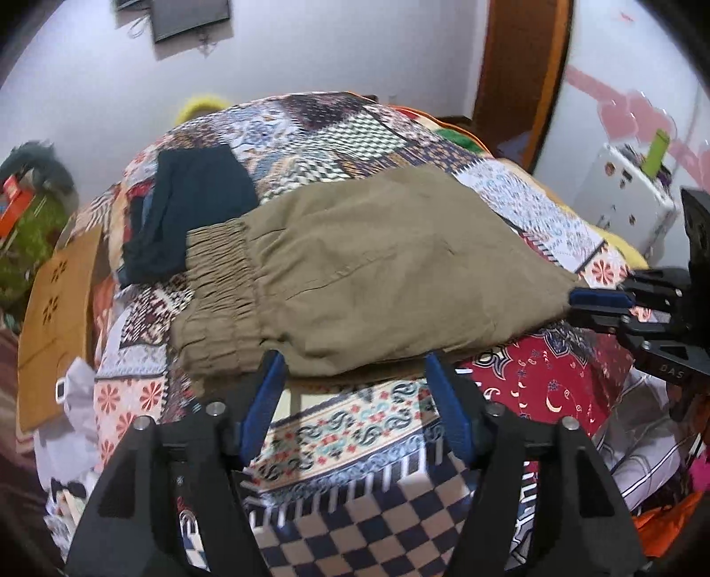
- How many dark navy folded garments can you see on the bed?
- Just one
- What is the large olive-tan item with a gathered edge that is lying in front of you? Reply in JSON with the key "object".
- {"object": "pair of shorts"}
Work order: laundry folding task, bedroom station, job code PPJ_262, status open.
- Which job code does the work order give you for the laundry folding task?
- PPJ_262
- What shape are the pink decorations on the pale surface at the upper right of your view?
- Hearts
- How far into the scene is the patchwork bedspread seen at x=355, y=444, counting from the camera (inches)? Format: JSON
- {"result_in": 5.0}
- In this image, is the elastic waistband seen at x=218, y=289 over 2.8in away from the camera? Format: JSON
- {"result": true}
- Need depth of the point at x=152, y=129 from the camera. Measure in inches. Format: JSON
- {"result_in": 38.1}
